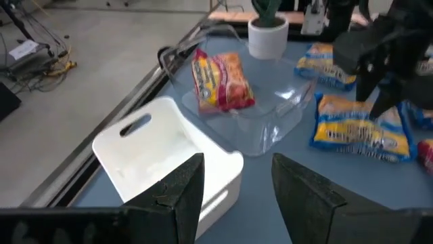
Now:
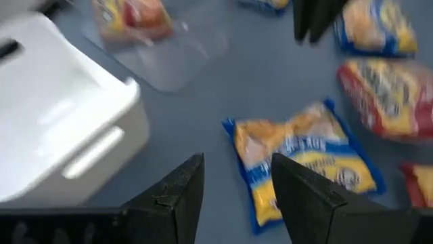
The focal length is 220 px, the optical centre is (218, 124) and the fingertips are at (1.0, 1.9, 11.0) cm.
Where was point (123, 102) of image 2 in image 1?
[235, 172]
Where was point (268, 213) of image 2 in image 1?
out of view
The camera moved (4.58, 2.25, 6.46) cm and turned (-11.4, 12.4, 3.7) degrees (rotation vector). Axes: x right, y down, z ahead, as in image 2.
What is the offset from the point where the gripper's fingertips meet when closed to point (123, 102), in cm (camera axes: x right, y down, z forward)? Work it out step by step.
Same point in image 1: (235, 172)
Lens distortion: small
With the camera's turn undone = (235, 172) rotated by (11.4, -12.4, -3.7) degrees = (189, 128)
Disparity in x = 189 − 123 = 66 px
Pixels from centre = 189 − 218 = -29 px
Depth = (focal length × move right − pixels from centre × move ahead) / disparity = (220 × 4.58 − (-29) × 6.46) / 66 = (1007.6 − (-187.34)) / 66 = 1194.94 / 66 = 18.1 cm
Right of the camera = (x − centre x) × depth / focal length = (123 − 218) × 18.1 / 220 = -7.8 cm
Down from the camera = (y − centre y) × depth / focal length = (102 − 124) × 18.1 / 220 = -1.8 cm
From the fingertips = (right, down, depth) − fingertips = (-7.8, -1.8, 18.1) − (1.0, 1.9, 11.0) = (-8.8, -3.7, 7.1) cm
Would the fingertips close on that exact spot? no
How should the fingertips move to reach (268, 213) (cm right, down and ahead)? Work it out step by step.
Same point in image 1: out of view, so can't triangulate
Estimated depth ≈ 19.8 cm
Right of the camera = (x − centre x) × depth / focal length = (268 − 218) × 19.8 / 220 = 4.5 cm
Down from the camera = (y − centre y) × depth / focal length = (213 − 124) × 19.8 / 220 = 8.0 cm
From the fingertips = (right, down, depth) − fingertips = (4.5, 8.0, 19.8) − (1.0, 1.9, 11.0) = (3.5, 6.1, 8.8) cm
Would the fingertips close on that exact spot? no
